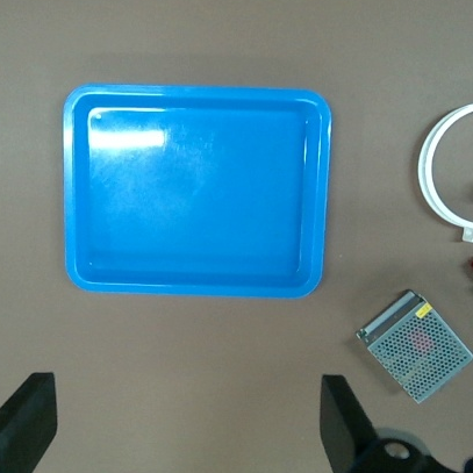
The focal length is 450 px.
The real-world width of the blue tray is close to 331 millimeters.
